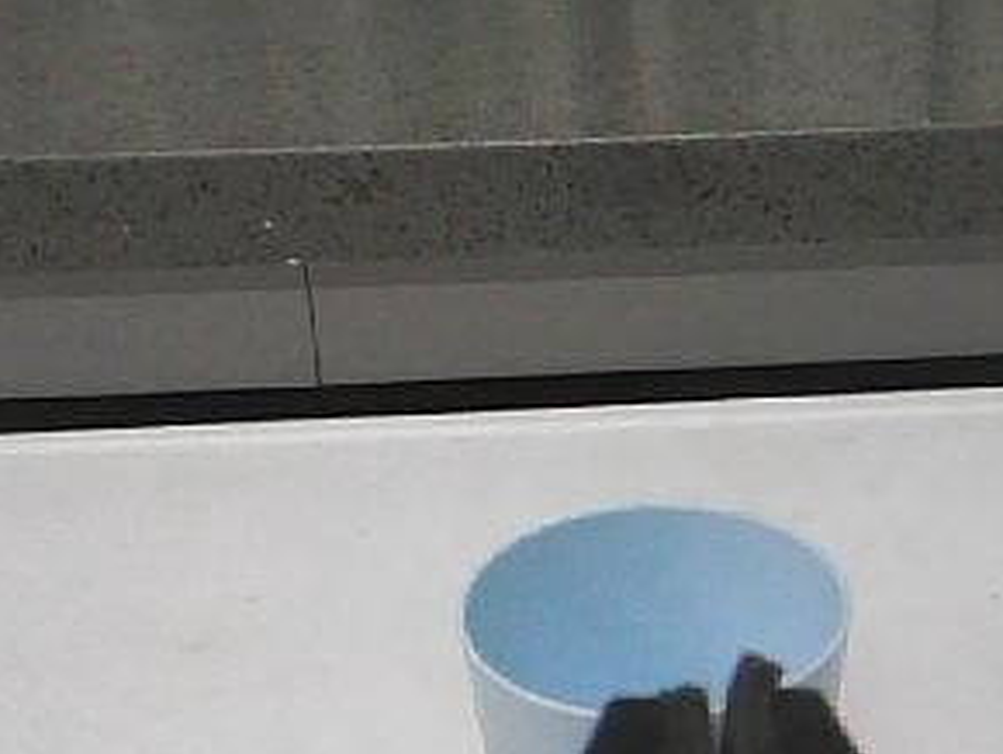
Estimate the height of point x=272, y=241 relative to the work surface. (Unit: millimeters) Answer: 65 millimeters
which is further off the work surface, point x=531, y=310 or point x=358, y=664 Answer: Point x=531, y=310
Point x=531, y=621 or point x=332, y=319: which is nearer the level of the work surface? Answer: Point x=332, y=319
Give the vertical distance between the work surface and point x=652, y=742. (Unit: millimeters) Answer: 190 millimeters
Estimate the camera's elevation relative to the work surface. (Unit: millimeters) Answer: 261 millimeters
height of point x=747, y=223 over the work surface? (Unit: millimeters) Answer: 65 millimeters
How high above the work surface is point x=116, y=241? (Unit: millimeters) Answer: 67 millimeters
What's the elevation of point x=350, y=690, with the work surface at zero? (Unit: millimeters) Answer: 0 millimeters
